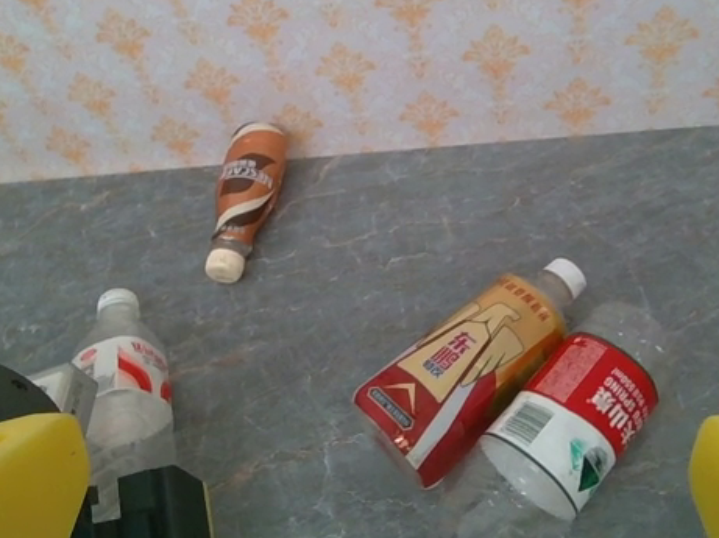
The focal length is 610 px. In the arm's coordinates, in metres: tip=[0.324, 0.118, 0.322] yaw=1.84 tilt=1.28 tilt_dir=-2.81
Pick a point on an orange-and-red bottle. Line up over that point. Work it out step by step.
Orange-and-red bottle: at (467, 368)
Going straight down, the gripper lands: below the picture
Gap right in the picture: about -0.001 m
Gap up in the picture: about 0.164 m
Picture right, in the arm's axes = (cos(yaw), sin(yaw)) = (cos(1.84), sin(1.84)) = (-0.266, 0.964)
Picture up, in the arm's axes = (-sin(yaw), cos(yaw)) = (-0.964, -0.266)
Move = gap right * picture right + gap up * picture up = -0.001 * (-0.266, 0.964) + 0.164 * (-0.964, -0.266) = (-0.158, -0.045) m
New position = tip + move = (0.324, 0.118) + (-0.158, -0.045) = (0.166, 0.073) m
Distance to move = sqrt((-0.158)^2 + (-0.045)^2) = 0.164 m
Already lined up (within 0.02 m)? 0.164 >= 0.02, so no
